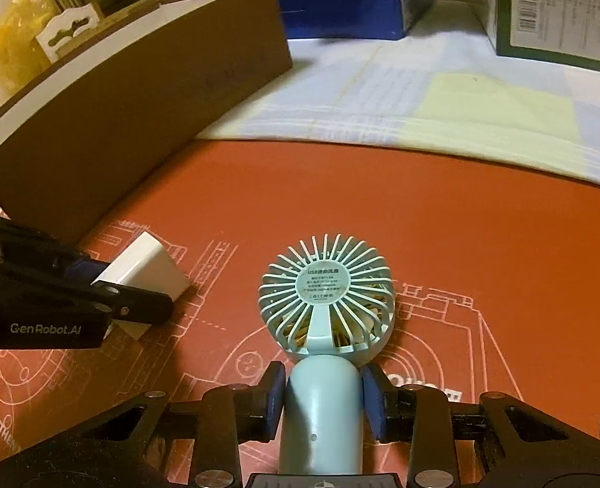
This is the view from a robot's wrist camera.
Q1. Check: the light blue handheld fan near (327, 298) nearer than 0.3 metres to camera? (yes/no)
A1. yes

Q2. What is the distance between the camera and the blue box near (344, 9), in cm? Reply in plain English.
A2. The blue box near (344, 9) is at a depth of 42.2 centimetres.

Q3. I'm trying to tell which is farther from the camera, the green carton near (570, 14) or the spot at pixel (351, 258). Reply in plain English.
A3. Of the green carton near (570, 14) and the spot at pixel (351, 258), the one farther from the camera is the green carton near (570, 14).

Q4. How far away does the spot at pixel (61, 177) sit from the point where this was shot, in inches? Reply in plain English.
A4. The range from the camera to the spot at pixel (61, 177) is 10.5 inches.

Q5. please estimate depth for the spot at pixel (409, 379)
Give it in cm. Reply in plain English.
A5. From the viewpoint of this photo, the spot at pixel (409, 379) is 16.5 centimetres away.

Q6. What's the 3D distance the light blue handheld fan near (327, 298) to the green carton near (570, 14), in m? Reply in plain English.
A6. The distance separating the light blue handheld fan near (327, 298) and the green carton near (570, 14) is roughly 0.434 metres.

